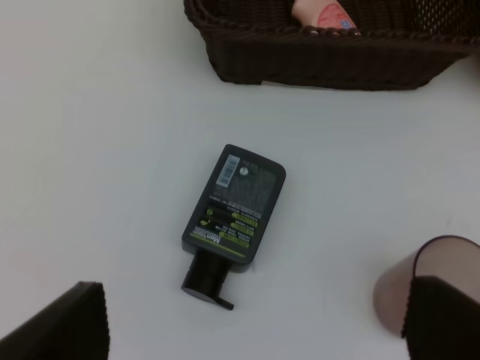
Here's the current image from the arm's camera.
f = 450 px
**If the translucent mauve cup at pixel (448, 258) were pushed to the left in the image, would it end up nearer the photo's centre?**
Yes.

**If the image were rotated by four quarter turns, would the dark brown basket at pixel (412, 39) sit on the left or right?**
Right.

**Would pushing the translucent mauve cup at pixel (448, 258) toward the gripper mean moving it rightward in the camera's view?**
No.

